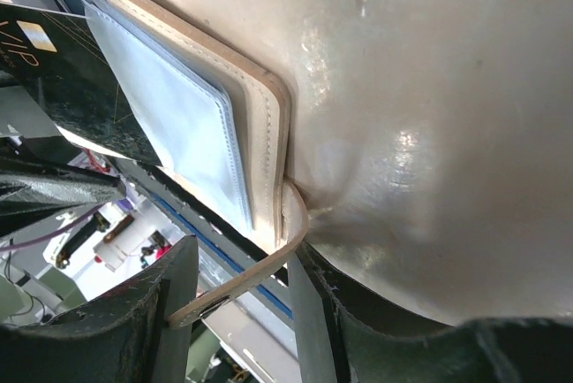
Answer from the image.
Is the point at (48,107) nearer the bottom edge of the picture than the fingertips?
no
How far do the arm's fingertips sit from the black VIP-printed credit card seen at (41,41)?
around 10.2 cm
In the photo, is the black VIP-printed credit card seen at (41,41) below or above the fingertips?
above
